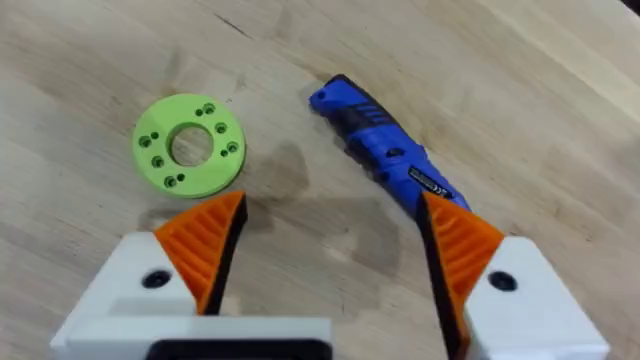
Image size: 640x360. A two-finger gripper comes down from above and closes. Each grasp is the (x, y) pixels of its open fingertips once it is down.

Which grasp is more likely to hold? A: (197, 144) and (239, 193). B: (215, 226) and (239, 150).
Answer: A

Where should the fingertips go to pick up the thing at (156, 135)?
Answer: [[177, 218], [200, 139]]

